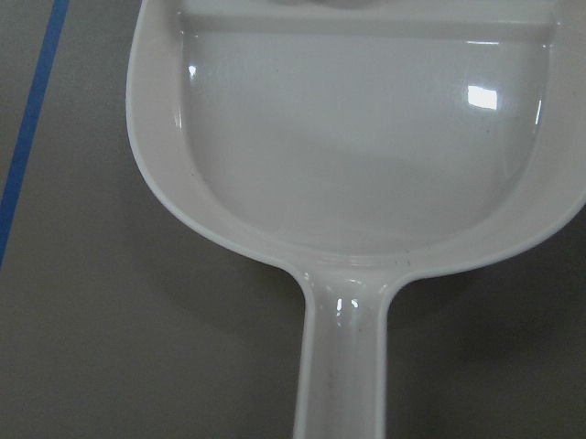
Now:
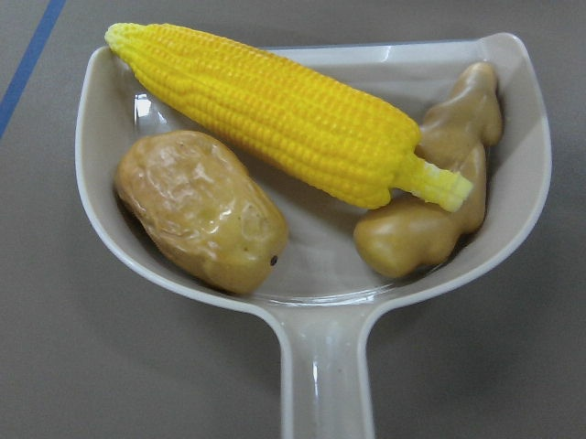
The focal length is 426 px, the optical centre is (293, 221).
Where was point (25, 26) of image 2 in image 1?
[35, 25]
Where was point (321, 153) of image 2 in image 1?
moved
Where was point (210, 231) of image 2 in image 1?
moved
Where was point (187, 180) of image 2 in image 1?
moved
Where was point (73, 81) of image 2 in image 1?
[93, 77]
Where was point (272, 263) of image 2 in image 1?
moved
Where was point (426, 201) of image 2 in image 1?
moved
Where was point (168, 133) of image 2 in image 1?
moved
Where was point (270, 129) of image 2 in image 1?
moved
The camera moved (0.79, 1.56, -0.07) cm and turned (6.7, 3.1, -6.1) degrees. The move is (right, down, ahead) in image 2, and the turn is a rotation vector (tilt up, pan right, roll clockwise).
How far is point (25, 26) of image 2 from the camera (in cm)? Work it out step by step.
Same point in image 1: (35, 25)
Lens distortion: small
With the camera's turn undone = (35, 25) rotated by (-6.7, -3.1, 6.1) degrees = (36, 51)
Parallax in y = 51 - 26 = 25 px
Pixels from centre = 51 - 221 = -170 px
Depth = (focal length · move down - pixels from centre · move ahead) / parallax = (426 · 1.56 - (-170) · (-0.07)) / 25 = (664.56 - 11.9) / 25 = 652.66 / 25 = 26.1 cm
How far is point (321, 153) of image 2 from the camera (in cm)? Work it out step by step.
Same point in image 1: it moved, so can't triangulate
Depth by eye ≈ 18.7 cm
